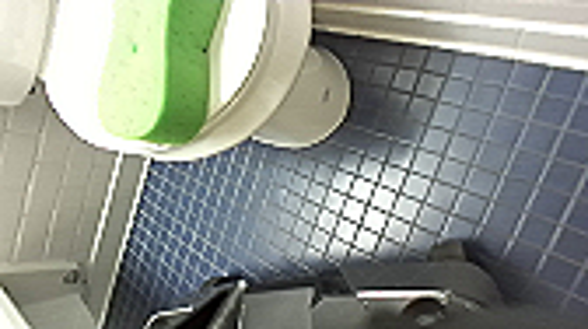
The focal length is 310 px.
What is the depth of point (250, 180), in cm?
88.0
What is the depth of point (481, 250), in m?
0.59
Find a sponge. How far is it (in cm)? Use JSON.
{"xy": [155, 71], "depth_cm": 30.1}
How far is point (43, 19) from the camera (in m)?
0.53
